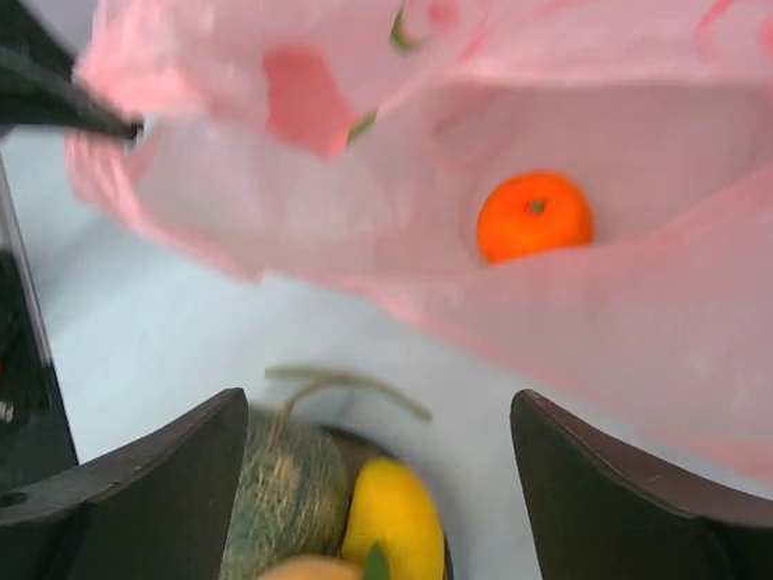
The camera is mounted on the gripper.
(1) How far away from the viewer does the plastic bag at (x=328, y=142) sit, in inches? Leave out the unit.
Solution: 10.5
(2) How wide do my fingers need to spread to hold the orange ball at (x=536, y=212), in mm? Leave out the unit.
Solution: 70
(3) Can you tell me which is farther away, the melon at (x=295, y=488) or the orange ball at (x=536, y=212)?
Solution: orange ball
